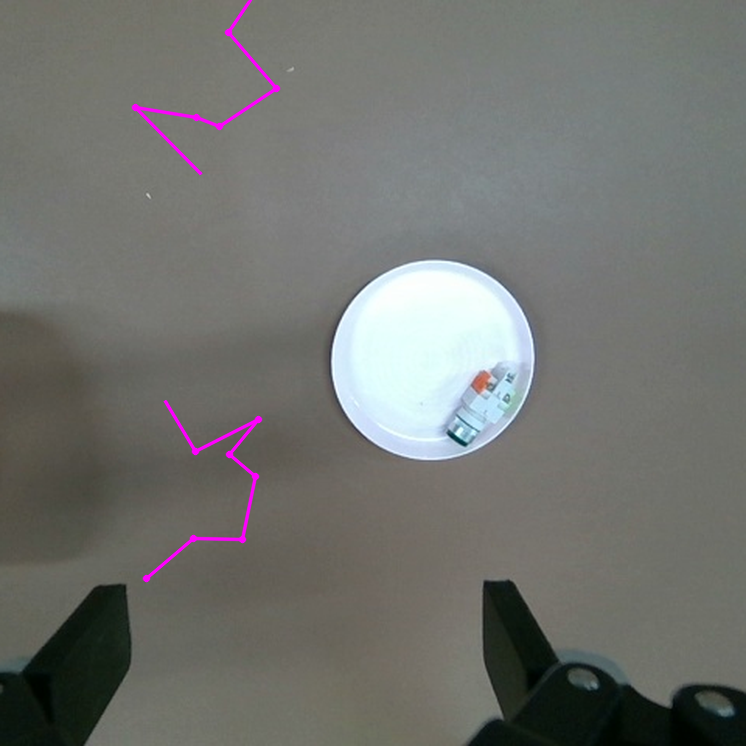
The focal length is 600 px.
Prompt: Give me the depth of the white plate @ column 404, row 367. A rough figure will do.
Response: 0.57 meters

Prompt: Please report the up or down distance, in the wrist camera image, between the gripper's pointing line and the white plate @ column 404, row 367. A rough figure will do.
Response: Up by 0.02 meters

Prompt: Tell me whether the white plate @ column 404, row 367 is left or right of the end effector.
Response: Right

